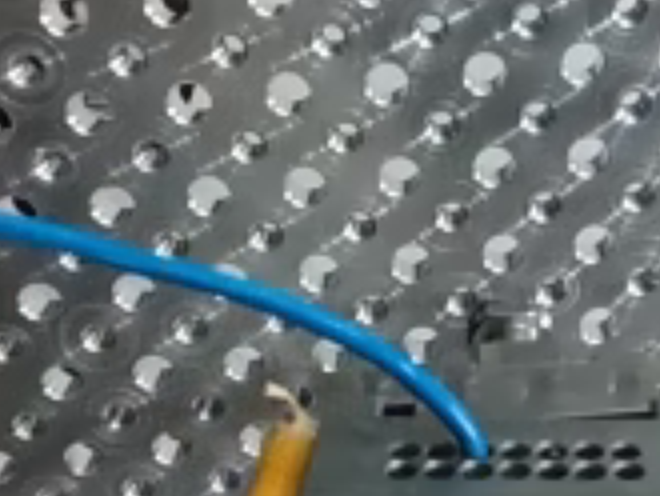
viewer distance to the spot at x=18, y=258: 26.8 centimeters.
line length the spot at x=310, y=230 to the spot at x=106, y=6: 6.0 centimeters.
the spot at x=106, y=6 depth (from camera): 24.5 centimeters.
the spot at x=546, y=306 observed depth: 26.2 centimeters.
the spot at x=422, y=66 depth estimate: 24.4 centimeters.
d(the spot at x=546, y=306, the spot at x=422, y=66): 6.0 centimeters.
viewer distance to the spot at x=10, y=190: 26.2 centimeters.
